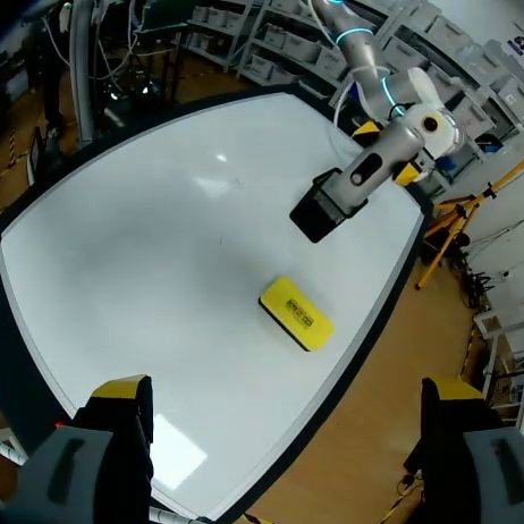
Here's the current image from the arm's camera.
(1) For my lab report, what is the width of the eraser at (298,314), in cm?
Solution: Just about 5 cm.
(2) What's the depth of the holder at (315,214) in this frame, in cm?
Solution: I'd say 37 cm.
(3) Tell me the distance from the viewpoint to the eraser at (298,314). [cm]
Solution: About 32 cm from the camera.
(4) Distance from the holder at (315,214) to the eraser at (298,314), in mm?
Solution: It's about 160 mm.
